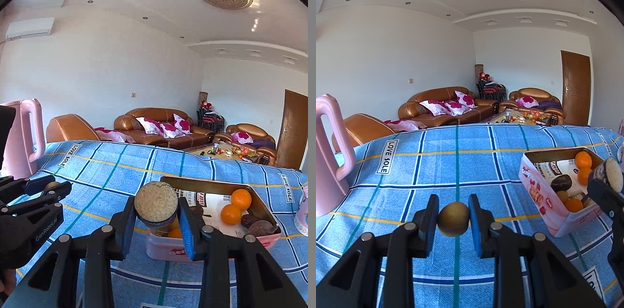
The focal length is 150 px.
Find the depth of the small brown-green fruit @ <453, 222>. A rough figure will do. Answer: ~0.1 meters
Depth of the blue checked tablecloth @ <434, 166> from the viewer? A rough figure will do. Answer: ~0.3 meters
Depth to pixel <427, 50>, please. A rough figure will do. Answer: ~2.4 meters
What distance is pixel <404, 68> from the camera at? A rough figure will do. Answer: ~2.1 meters
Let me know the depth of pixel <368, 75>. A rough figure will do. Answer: ~1.6 meters
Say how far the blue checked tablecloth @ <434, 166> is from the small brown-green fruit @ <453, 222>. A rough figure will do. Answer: ~0.2 meters
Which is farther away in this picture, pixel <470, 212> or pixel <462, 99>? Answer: Pixel <462, 99>
